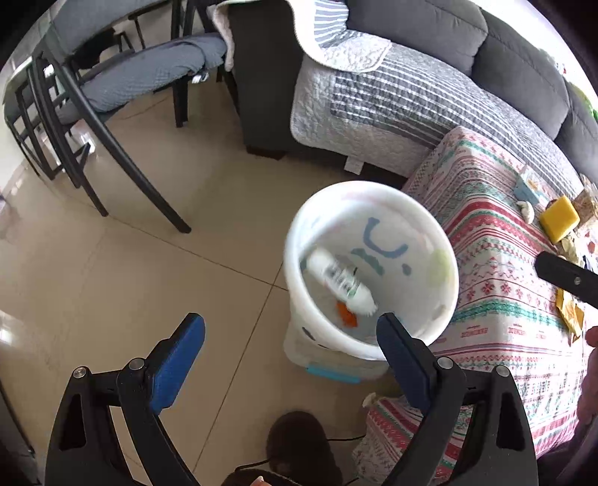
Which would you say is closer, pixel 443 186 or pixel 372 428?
pixel 372 428

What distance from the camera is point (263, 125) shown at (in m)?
0.623

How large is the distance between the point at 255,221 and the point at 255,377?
402 millimetres

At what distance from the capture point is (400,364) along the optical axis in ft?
0.253

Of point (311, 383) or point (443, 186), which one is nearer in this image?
point (443, 186)

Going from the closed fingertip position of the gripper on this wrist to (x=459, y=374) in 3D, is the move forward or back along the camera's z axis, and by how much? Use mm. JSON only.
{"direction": "back", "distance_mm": 75}

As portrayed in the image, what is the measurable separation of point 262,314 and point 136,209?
0.562 metres

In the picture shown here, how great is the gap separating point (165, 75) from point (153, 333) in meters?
0.579

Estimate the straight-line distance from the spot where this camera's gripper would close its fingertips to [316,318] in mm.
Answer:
62

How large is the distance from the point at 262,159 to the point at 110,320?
712 millimetres

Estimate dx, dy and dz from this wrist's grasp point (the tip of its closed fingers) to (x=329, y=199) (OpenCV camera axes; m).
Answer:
(0.042, -0.095, 0.125)

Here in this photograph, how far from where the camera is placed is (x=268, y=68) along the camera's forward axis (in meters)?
0.444

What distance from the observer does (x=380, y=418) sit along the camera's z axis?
285 millimetres

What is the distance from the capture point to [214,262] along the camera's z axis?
56.9cm

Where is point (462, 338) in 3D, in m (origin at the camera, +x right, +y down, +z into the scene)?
(0.209, 0.106, 0.210)

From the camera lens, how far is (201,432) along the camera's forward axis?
371mm

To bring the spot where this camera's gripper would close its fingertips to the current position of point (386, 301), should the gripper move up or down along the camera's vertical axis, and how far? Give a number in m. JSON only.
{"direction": "down", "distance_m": 0.049}

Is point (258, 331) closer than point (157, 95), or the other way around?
point (258, 331)

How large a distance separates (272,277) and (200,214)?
29.4 centimetres

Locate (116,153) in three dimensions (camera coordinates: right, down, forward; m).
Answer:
(-0.366, -0.204, 0.338)

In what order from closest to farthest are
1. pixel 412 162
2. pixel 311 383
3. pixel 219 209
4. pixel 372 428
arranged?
1. pixel 372 428
2. pixel 311 383
3. pixel 412 162
4. pixel 219 209

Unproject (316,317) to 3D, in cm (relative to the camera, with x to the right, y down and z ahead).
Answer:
(2.0, 5.4, 18.6)

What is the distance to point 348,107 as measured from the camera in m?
0.454

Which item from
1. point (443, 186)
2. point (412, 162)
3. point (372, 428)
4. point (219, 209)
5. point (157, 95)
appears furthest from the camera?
point (157, 95)

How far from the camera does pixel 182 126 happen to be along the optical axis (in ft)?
2.844

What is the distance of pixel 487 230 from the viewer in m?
0.231

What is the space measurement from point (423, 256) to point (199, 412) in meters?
0.542
